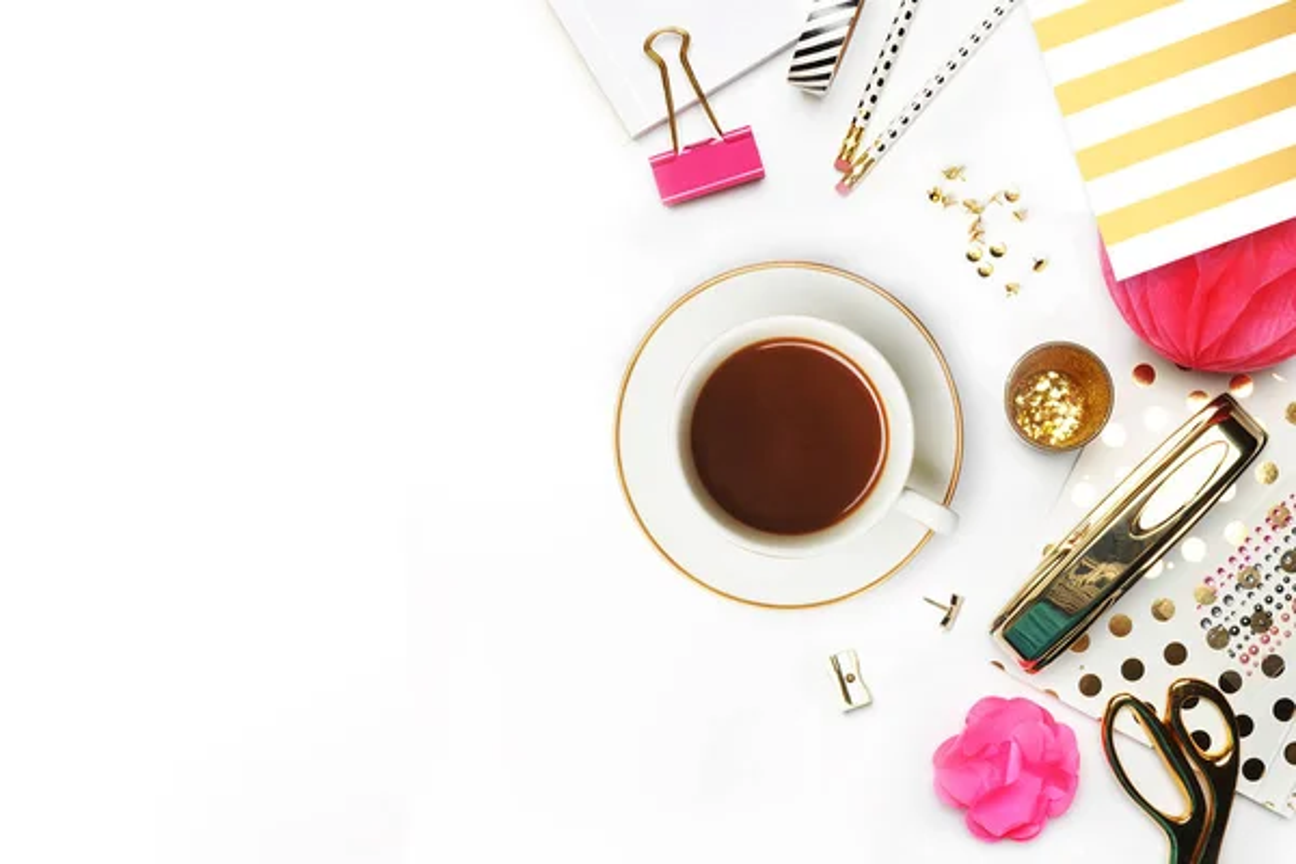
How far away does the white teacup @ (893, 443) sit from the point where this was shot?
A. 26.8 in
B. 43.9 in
A.
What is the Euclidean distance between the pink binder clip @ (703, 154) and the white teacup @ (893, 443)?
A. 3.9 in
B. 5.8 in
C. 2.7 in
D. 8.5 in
B.
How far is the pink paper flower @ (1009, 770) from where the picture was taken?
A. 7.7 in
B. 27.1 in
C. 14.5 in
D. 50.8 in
B.
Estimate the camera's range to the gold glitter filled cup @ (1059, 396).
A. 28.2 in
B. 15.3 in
A.
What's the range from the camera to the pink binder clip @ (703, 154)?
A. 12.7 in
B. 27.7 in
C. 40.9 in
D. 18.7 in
B.
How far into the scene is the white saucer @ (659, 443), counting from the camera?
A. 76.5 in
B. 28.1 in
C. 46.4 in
B.
